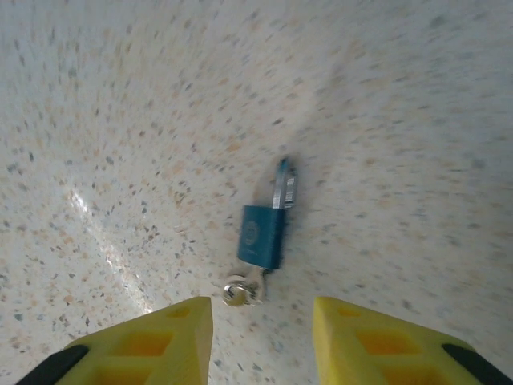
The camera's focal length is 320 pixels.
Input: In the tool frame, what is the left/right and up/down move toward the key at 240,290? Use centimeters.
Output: left: 0.9 cm / down: 3.1 cm
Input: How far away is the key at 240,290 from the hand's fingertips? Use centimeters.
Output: 5.3 cm
